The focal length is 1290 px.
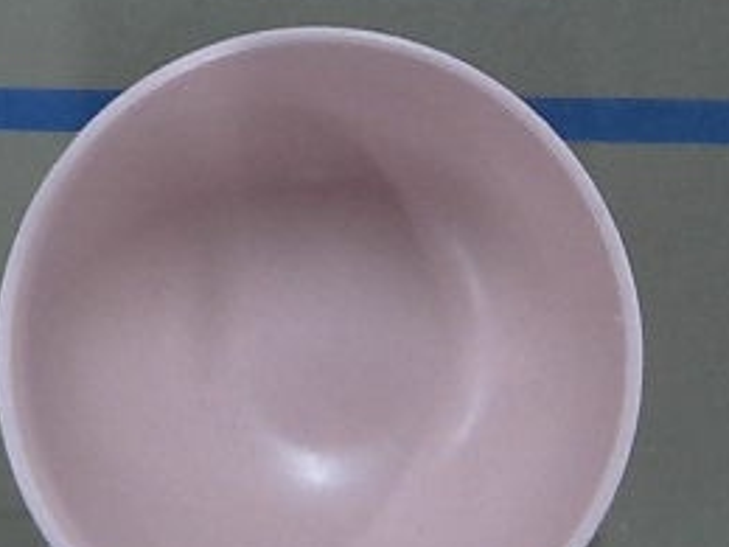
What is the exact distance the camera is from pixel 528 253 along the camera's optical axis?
0.273 meters

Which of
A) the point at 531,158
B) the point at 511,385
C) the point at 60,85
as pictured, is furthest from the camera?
the point at 60,85

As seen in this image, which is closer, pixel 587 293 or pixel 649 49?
pixel 587 293

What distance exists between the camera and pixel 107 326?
0.918ft

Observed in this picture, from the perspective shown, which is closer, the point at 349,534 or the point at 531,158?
the point at 531,158

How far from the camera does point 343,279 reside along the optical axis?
30.4 cm

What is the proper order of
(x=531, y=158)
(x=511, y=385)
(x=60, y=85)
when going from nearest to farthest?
(x=531, y=158), (x=511, y=385), (x=60, y=85)

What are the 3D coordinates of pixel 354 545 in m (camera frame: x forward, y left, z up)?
(0.285, 0.002, -0.059)

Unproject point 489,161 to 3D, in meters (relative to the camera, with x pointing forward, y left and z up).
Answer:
(0.262, -0.025, 0.023)

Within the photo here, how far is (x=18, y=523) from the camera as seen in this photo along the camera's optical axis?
307 mm

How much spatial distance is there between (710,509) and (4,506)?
0.163 m

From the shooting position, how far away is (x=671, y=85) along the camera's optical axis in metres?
0.297

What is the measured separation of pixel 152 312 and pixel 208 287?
1.6 cm

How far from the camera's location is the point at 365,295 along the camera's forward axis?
0.994 feet

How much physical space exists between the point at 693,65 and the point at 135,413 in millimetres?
149

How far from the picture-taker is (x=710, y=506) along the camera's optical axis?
29.7cm

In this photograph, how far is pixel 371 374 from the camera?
300mm

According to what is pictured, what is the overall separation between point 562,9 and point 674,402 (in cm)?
9.4

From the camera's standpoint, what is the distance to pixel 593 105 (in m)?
0.299

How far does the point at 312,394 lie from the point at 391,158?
0.190 ft

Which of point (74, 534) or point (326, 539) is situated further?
point (326, 539)

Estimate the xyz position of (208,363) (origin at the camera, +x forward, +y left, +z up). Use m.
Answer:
(0.299, 0.036, -0.020)

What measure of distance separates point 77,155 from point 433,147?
0.074 metres
